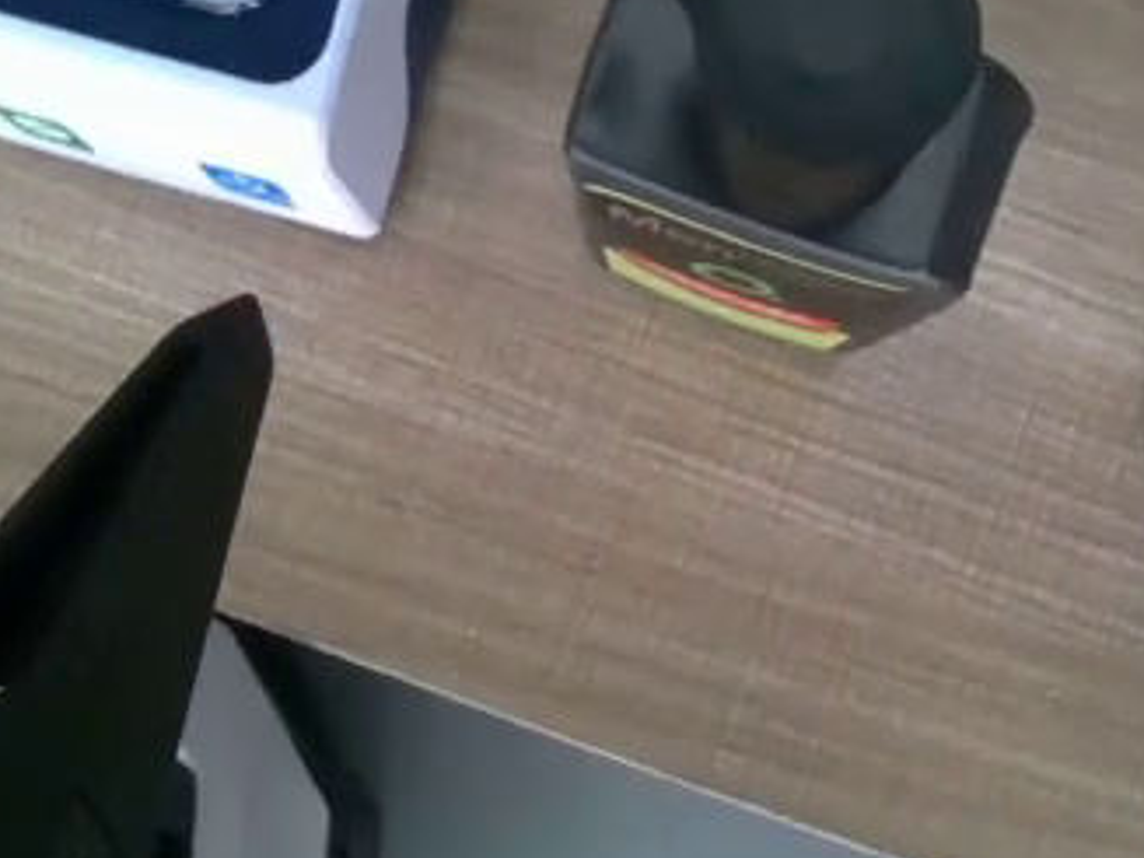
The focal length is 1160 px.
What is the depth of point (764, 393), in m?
0.257
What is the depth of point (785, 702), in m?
0.254
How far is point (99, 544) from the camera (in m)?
0.088
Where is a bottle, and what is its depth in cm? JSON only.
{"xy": [802, 113], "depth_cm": 12.6}
